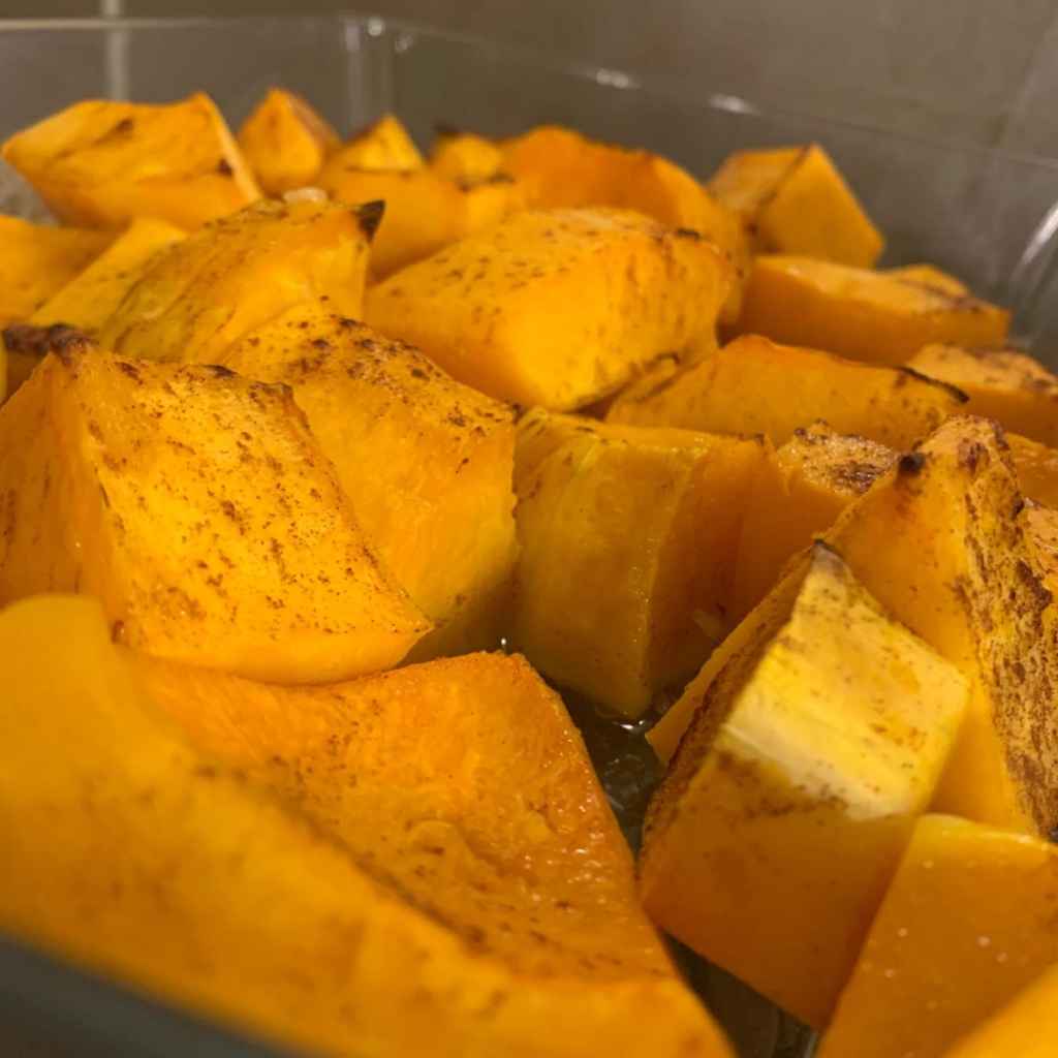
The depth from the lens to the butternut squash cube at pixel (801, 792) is 14.2 cm.
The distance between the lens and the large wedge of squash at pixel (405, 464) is 18.1 cm.
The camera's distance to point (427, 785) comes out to 15.5 cm.
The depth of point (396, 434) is 18.2 cm.
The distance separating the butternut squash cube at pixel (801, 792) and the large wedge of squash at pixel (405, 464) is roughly 6.2 cm.
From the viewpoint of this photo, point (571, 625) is 18.9 cm away.
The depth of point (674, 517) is 18.2 cm.
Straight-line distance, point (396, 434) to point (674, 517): 3.3 cm.
